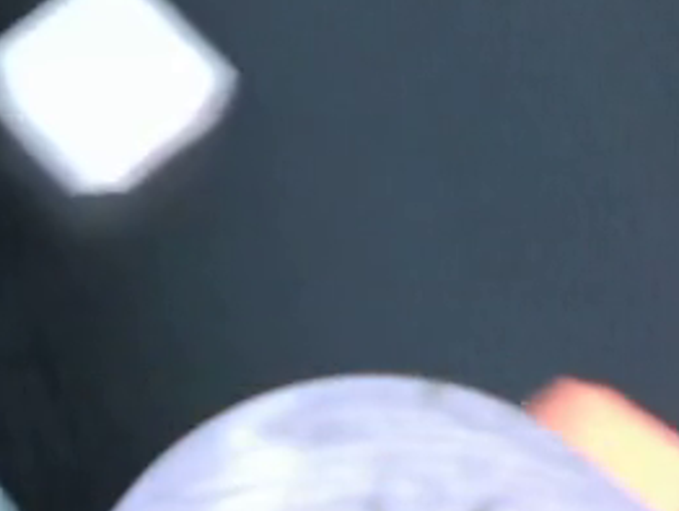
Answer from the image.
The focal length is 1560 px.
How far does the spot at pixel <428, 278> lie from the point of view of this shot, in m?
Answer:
The camera is 0.423 m from the spot at pixel <428, 278>.
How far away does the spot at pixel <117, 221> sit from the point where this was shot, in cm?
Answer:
Its depth is about 40.6 cm.
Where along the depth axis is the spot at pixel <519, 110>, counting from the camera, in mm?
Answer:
I'd estimate 444 mm.
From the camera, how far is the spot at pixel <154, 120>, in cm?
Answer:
About 41.3 cm from the camera.
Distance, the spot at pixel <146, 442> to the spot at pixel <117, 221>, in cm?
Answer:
I'd say 5.9 cm.
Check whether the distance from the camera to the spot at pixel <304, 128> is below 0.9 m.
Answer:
Yep.
